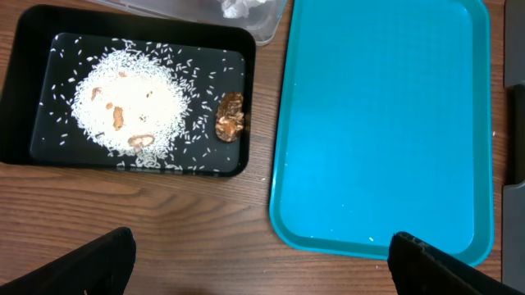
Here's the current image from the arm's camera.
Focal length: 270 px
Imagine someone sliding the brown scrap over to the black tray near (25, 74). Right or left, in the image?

left

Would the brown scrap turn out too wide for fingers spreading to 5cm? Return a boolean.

False

